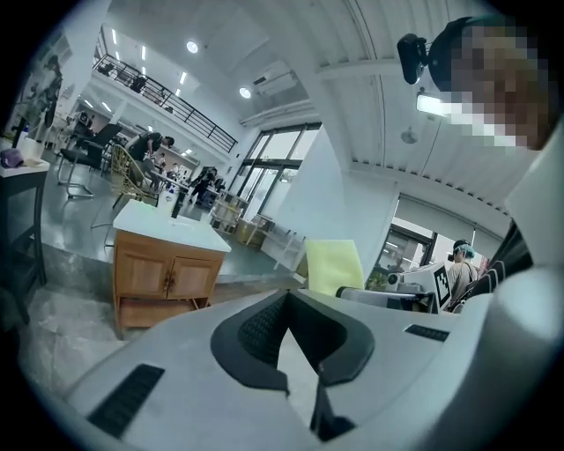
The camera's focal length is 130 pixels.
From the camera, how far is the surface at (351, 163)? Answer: 2.519 m
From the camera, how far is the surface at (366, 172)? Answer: 2.344 m
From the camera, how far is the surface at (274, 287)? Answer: 1.807 m
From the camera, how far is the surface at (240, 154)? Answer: 5.448 m
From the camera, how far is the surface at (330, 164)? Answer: 2.937 m
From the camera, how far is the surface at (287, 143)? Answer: 4.342 m
